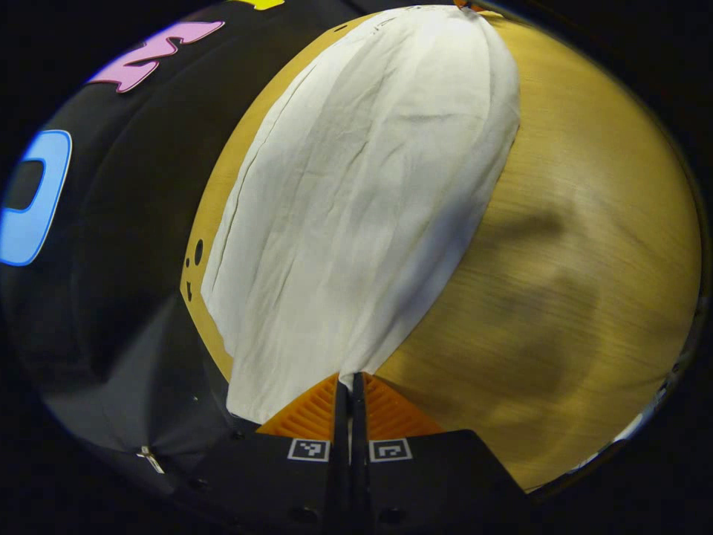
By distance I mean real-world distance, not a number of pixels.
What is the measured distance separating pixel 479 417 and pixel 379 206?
0.555 feet

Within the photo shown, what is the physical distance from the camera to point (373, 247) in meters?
0.161

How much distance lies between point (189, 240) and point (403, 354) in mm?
678

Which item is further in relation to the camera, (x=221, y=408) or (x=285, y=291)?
(x=221, y=408)

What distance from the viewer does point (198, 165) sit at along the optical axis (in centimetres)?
47.2

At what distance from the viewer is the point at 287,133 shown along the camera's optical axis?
0.257 metres

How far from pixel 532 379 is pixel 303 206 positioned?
0.777 ft

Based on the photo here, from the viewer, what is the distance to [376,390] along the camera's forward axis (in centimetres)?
11.2

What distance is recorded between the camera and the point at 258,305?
0.241 metres

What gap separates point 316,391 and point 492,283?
0.373 ft

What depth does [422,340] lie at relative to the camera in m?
0.129

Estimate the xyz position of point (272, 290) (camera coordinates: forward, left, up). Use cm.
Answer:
(23.0, 8.5, -2.6)

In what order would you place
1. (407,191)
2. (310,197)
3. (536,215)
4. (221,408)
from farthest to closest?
(221,408)
(310,197)
(407,191)
(536,215)

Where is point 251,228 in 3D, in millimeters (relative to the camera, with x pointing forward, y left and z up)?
(272, 131, 56)

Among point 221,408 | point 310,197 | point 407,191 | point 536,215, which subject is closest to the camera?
point 536,215

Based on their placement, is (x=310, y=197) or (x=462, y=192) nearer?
(x=462, y=192)

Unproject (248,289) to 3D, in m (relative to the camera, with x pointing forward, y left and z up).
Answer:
(0.261, 0.129, -0.029)

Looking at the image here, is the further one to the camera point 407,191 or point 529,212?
point 407,191

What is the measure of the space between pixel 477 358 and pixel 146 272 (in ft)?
2.540

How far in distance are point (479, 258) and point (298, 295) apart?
15.2 cm

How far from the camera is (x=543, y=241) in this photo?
0.092 m

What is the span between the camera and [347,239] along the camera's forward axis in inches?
6.89

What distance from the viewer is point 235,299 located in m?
0.285
